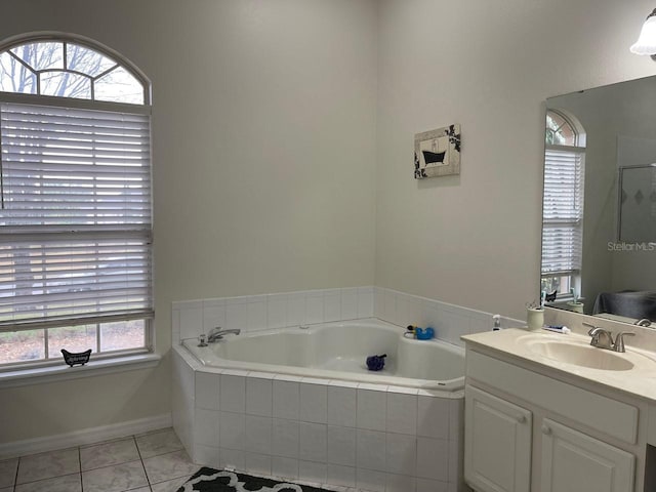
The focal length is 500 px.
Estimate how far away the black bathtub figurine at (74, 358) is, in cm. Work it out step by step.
Opposite edges: (60, 352), (91, 352)
Actual span ≈ 18.6 cm
Apparent span = 91 − 60 = 31 px
Distance from the camera = focal length × actual span / apparent span = 500 × 18.6 / 31 = 300.0 cm
